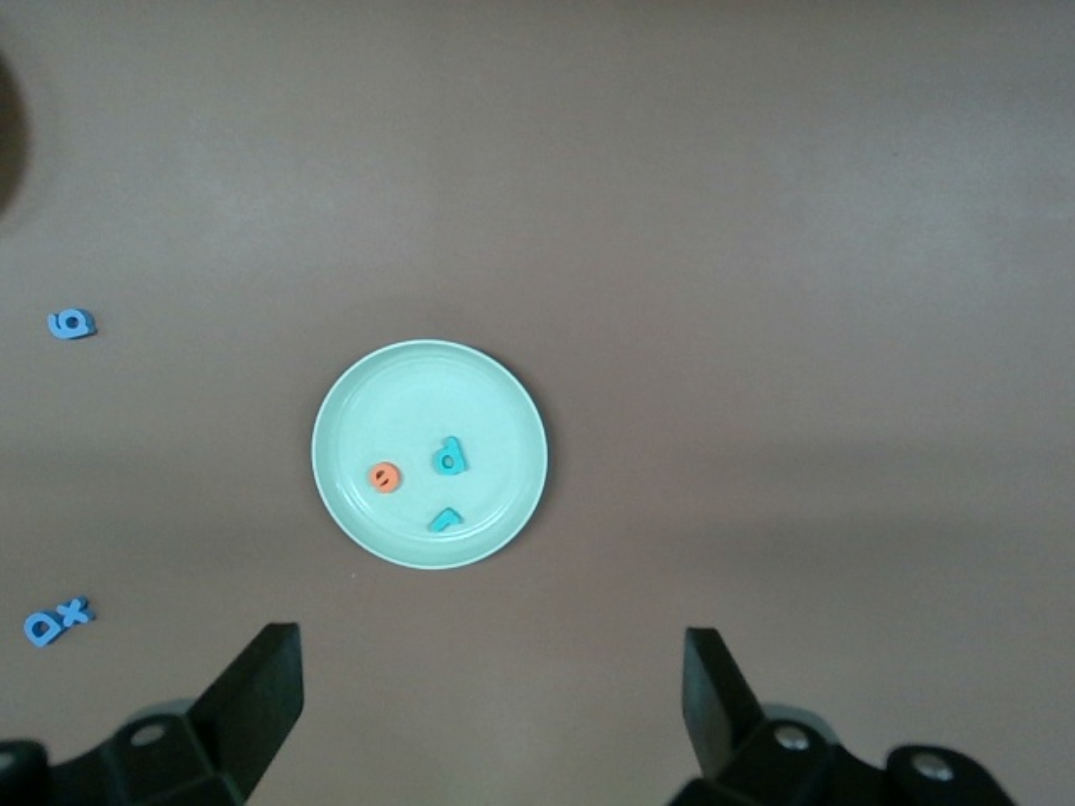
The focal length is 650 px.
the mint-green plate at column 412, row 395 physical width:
19.8 centimeters.
